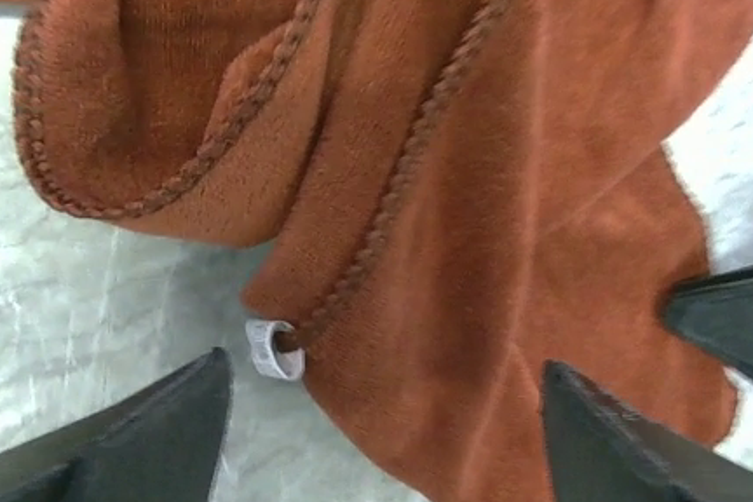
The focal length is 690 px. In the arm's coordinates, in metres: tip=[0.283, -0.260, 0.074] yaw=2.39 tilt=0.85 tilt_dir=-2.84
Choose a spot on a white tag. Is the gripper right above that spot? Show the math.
White tag: pixel (276, 365)
Going straight down, the gripper lands at: (325, 340)
Gap right in the image: about -0.011 m
Gap up in the image: about -0.007 m
Image right, in the arm's axes = (cos(yaw), sin(yaw)) = (cos(2.39), sin(2.39)) = (-0.731, 0.683)
Image up, in the arm's axes = (-sin(yaw), cos(yaw)) = (-0.683, -0.731)
Move = gap right * image right + gap up * image up = -0.011 * (-0.731, 0.683) + (-0.007) * (-0.683, -0.731) = (0.013, -0.002) m
New position = tip + move = (0.283, -0.260) + (0.013, -0.002) = (0.296, -0.262) m
Length of the move = sqrt(0.013^2 + (-0.002)^2) = 0.013 m
Lined up (within 0.02 m)? 0.013 < 0.02, so yes
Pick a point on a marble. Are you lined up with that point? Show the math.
Marble: pixel (7, 314)
Going straight down, the gripper lands at: (325, 340)
Gap right in the image: about -0.073 m
Gap up in the image: about 0.007 m
Image right, in the arm's axes = (cos(yaw), sin(yaw)) = (cos(2.39), sin(2.39)) = (-0.731, 0.683)
Image up, in the arm's axes = (-sin(yaw), cos(yaw)) = (-0.683, -0.731)
Move = gap right * image right + gap up * image up = -0.073 * (-0.731, 0.683) + 0.007 * (-0.683, -0.731) = (0.049, -0.055) m
New position = tip + move = (0.283, -0.260) + (0.049, -0.055) = (0.332, -0.315) m
Length of the move = sqrt(0.049^2 + (-0.055)^2) = 0.074 m
Lined up (within 0.02 m)? 0.074 >= 0.02, so no
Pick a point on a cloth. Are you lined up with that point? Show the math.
Cloth: pixel (419, 79)
Going straight down, the gripper lands at: (325, 340)
Gap right in the image: about 0.016 m
Gap up in the image: about 0.065 m
Image right, in the arm's axes = (cos(yaw), sin(yaw)) = (cos(2.39), sin(2.39)) = (-0.731, 0.683)
Image up, in the arm's axes = (-sin(yaw), cos(yaw)) = (-0.683, -0.731)
Move = gap right * image right + gap up * image up = 0.016 * (-0.731, 0.683) + 0.065 * (-0.683, -0.731) = (-0.056, -0.037) m
New position = tip + move = (0.283, -0.260) + (-0.056, -0.037) = (0.227, -0.297) m
Length of the move = sqrt((-0.056)^2 + (-0.037)^2) = 0.067 m
Lined up (within 0.02 m)? 0.067 >= 0.02, so no
